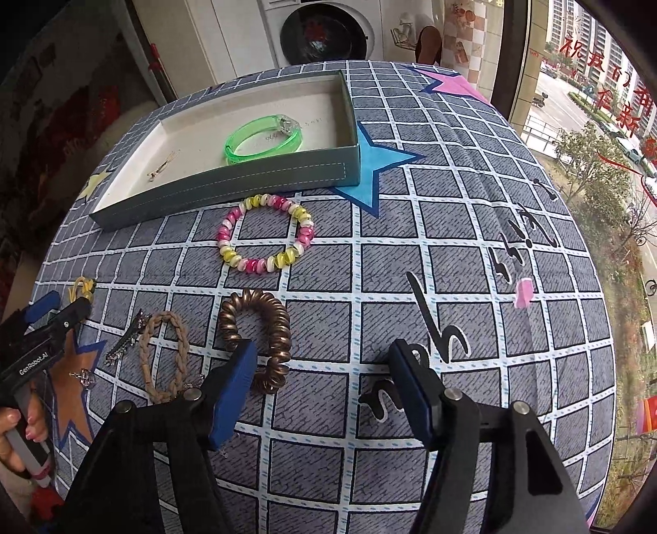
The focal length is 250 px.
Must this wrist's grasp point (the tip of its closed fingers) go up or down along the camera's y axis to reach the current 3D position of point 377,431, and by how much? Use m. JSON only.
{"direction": "down", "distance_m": 0.038}

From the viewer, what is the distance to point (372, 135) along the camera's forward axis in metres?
0.212

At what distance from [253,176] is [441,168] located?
0.153m

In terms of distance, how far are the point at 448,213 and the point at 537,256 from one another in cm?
7.8

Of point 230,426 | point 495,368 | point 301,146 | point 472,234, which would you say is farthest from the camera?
point 301,146

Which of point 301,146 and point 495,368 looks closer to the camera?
point 495,368

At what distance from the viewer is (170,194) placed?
7.00 inches

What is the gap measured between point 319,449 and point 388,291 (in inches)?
3.70

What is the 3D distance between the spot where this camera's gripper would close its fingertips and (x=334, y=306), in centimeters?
2.5

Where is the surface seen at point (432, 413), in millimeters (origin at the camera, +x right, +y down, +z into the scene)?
(34, 41, 65)

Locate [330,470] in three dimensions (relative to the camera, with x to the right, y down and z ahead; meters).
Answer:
(0.005, 0.095, 0.101)

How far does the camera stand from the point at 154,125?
272 millimetres

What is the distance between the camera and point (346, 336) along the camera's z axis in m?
0.132

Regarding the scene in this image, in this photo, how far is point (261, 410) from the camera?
0.390ft

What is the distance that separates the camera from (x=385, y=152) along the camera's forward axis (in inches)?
7.80

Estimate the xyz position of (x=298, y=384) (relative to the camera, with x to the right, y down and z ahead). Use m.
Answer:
(-0.012, 0.054, 0.124)

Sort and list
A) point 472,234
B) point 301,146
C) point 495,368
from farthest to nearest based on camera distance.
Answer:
point 301,146 → point 472,234 → point 495,368

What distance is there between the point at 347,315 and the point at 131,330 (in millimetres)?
153

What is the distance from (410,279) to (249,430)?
12.4 cm

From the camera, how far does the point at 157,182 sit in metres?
0.233

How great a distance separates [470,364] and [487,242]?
8.4 centimetres

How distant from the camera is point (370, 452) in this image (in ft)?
0.335

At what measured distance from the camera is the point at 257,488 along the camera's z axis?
98mm

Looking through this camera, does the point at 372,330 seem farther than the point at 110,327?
No

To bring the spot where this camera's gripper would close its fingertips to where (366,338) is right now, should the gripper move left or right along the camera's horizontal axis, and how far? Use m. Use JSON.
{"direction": "right", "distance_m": 0.023}

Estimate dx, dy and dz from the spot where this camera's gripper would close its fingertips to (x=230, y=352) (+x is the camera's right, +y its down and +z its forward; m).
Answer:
(-0.054, 0.005, 0.007)

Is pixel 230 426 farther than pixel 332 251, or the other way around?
pixel 332 251
